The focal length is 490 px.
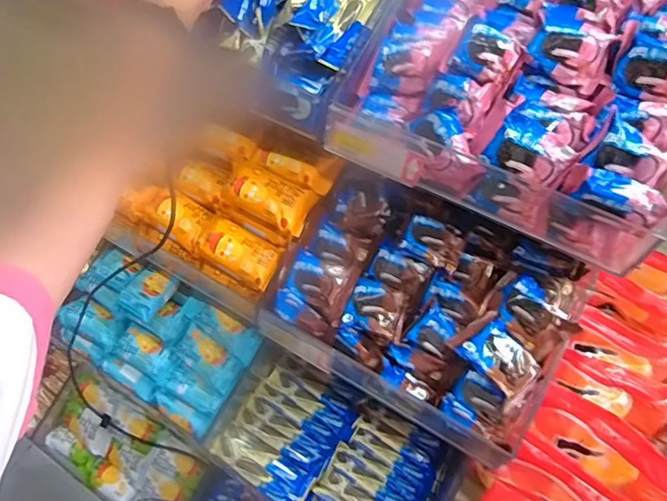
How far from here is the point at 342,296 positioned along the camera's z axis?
1.758 feet

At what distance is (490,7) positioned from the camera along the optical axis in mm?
527

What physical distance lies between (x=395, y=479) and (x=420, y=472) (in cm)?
3.7

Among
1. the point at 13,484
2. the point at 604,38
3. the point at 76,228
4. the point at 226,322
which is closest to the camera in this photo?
the point at 76,228

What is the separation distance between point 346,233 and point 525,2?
11.74 inches

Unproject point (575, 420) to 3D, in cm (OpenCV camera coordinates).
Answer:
(25.5, 17.9, 55.7)

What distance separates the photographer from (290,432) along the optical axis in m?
0.731

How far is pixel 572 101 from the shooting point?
0.450 metres

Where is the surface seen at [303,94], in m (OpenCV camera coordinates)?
(-0.030, -0.156, 0.479)

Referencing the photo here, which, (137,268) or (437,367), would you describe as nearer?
(437,367)

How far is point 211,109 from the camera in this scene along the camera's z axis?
58.0cm

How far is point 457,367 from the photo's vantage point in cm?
53.9

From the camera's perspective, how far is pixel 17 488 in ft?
3.988

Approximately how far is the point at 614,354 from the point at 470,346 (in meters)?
0.261

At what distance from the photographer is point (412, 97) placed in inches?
19.66

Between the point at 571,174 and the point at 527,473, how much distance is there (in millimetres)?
329

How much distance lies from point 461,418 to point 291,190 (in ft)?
0.976

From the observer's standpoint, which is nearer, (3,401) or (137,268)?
(3,401)

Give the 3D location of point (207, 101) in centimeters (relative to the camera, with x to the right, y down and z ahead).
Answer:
(-15.6, -18.3, 58.0)

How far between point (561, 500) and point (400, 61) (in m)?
0.474

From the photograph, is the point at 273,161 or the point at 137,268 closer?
the point at 273,161

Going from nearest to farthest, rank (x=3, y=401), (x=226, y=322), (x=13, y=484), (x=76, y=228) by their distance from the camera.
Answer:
(x=3, y=401) < (x=76, y=228) < (x=226, y=322) < (x=13, y=484)

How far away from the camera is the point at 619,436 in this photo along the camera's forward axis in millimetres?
545
